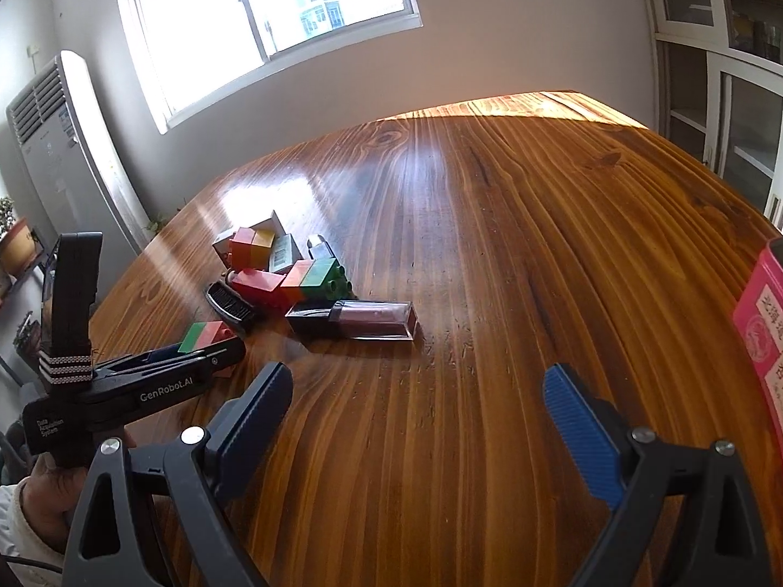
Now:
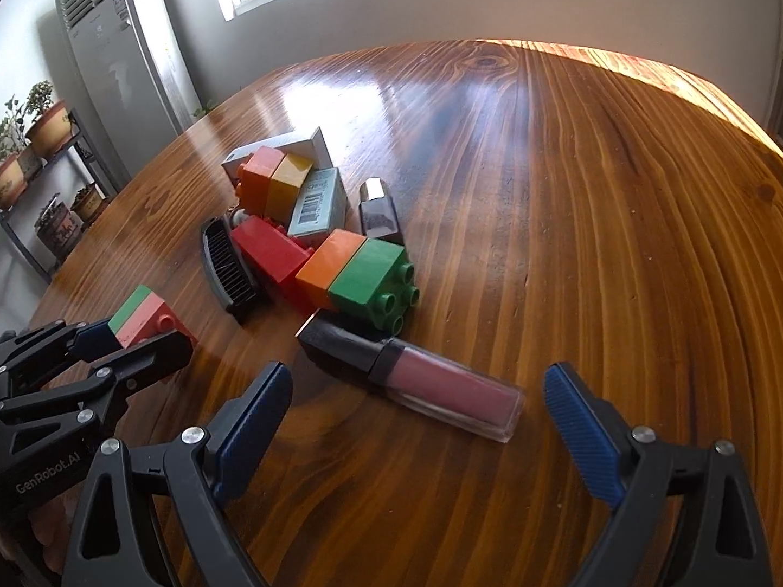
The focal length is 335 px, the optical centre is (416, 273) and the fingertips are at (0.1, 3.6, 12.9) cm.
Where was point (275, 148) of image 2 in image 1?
[248, 228]
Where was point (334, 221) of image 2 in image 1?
[296, 260]
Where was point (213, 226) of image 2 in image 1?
[213, 287]
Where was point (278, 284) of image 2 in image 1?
[270, 296]
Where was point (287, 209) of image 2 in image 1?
[265, 261]
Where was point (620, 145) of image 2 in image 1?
[479, 171]
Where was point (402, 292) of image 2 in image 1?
[339, 281]
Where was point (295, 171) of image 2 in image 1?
[264, 239]
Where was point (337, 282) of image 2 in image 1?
[304, 281]
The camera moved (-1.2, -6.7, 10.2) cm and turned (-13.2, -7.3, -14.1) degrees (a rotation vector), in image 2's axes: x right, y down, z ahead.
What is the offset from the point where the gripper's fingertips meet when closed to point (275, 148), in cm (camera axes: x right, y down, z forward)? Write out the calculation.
Same point in image 1: (248, 228)
Lens distortion: too large to triangulate
Depth ≈ 19.4 cm
Right of the camera ≈ -9.2 cm
Down from the camera ≈ -8.2 cm
Offset = (right, down, depth) - fingertips = (-9.2, -8.2, 19.4) - (0.1, 3.6, 12.9) = (-9.3, -11.8, 6.5) cm
Between the fingers? no
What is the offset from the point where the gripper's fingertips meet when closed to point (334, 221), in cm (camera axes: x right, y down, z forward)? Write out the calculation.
Same point in image 1: (296, 260)
Lens distortion: small
Without the rotation = (296, 260) rotated by (13.2, 7.3, 14.1) degrees = (354, 159)
Shift in y = 159 - 221 = -62 px
Pixels from centre = 159 - 273 = -114 px
Depth = (focal length × move down - pixels from centre × move ahead) / shift = (335 × (-6.7) - (-114) × 10.2) / (-62) = (-2244.5 - (-1162.8)) / (-62) = -1081.7 / (-62) = 17.4 cm
Right of the camera = (x - centre x) × depth / focal length = (334 - 416) × 17.4 / 335 = -4.3 cm
Down from the camera = (y - centre y) × depth / focal length = (221 - 273) × 17.4 / 335 = -2.7 cm
Offset = (right, down, depth) - fingertips = (-4.3, -2.7, 17.4) - (0.1, 3.6, 12.9) = (-4.4, -6.3, 4.5) cm
Between the fingers? no
